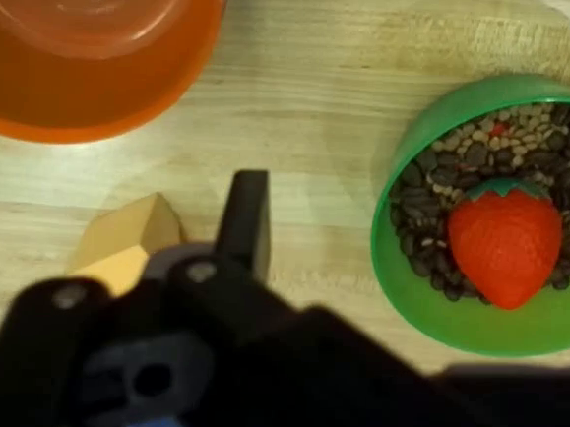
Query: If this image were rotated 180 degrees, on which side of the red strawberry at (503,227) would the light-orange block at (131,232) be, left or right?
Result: right
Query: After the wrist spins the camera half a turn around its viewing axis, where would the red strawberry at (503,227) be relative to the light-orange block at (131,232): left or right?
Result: left
